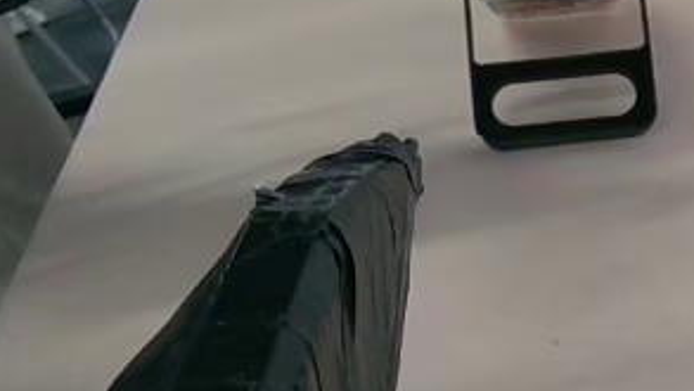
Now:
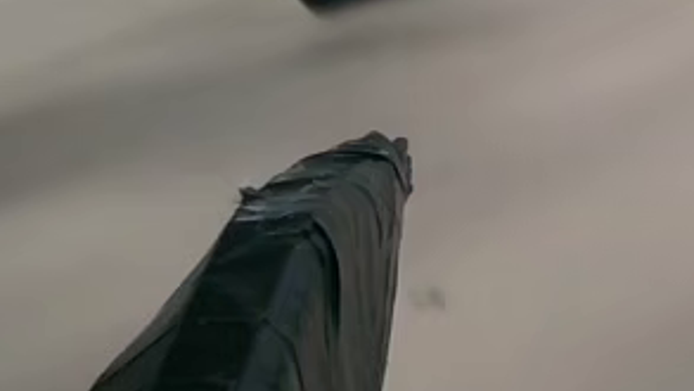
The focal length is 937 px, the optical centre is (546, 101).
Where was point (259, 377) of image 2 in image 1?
on the gripper
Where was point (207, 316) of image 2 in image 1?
on the gripper
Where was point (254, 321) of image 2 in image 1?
on the gripper
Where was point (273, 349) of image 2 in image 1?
on the gripper
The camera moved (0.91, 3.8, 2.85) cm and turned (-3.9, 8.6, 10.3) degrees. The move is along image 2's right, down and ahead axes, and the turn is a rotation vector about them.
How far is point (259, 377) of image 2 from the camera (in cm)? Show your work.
Same point in image 1: it moves with the camera, so can't triangulate
Depth by eye: about 6.0 cm
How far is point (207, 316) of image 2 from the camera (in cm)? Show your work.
Same point in image 1: it moves with the camera, so can't triangulate
Depth by eye: about 6.4 cm
